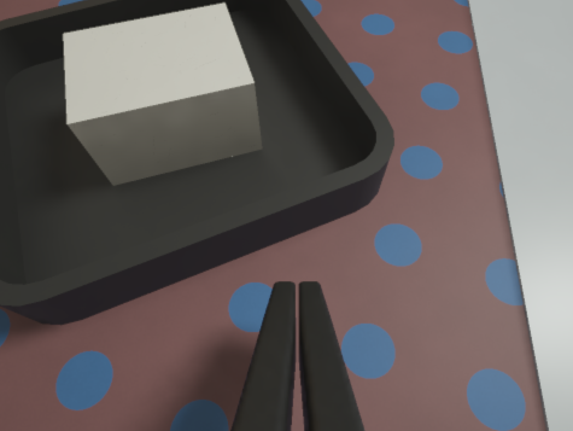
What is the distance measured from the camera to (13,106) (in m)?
0.206

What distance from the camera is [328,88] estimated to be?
7.71 inches

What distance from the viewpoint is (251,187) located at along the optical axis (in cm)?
17.7

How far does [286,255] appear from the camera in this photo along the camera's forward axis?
163 millimetres

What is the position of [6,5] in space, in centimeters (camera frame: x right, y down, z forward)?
(-18.0, -13.5, 25.4)

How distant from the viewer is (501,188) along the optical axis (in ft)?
0.582

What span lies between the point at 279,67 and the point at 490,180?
125 mm

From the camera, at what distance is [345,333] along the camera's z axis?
14.7cm

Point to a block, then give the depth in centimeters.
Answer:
(161,93), 15.1 centimeters

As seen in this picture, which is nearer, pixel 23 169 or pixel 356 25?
pixel 23 169

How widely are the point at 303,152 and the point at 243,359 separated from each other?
3.85 inches

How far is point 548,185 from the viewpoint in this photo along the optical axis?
0.176m

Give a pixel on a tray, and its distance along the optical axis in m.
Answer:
(85, 217), 0.171 m

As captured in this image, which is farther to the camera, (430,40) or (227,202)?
(430,40)

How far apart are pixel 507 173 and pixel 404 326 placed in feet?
0.300

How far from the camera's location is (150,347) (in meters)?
0.146

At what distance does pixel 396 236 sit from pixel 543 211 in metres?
0.067

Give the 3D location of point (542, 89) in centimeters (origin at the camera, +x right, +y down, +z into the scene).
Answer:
(13.8, -6.7, 20.6)
